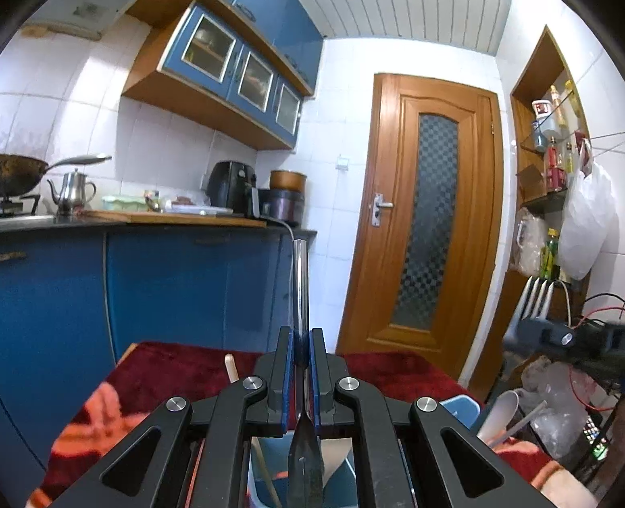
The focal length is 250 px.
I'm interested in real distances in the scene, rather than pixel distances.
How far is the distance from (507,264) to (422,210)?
594mm

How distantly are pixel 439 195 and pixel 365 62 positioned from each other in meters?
1.070

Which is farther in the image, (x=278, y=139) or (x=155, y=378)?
(x=278, y=139)

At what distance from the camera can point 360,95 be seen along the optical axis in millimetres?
1389

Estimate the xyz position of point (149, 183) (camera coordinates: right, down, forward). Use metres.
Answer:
(-0.740, -0.337, 0.937)

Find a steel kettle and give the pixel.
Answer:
(72, 191)

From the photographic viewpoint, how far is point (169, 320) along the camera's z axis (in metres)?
0.626

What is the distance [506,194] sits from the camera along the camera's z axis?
3.679ft

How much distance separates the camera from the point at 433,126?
4.005ft

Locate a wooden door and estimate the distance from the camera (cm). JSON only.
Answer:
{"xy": [430, 219], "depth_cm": 128.0}

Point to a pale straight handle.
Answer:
(519, 425)

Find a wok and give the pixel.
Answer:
(11,177)

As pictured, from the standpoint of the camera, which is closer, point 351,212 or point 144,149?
point 144,149

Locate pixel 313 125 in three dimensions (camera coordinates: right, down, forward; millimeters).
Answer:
(15, -863, 1515)

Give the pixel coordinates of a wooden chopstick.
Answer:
(265, 473)

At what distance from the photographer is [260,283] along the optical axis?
109.9 centimetres

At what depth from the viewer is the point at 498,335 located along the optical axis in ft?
3.245

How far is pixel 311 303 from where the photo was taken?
159.9cm

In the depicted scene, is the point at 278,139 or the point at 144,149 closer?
the point at 144,149

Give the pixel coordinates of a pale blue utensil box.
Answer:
(341, 494)

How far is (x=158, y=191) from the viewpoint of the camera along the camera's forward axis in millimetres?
958

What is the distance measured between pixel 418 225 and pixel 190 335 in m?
1.225

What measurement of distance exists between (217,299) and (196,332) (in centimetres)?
14.0
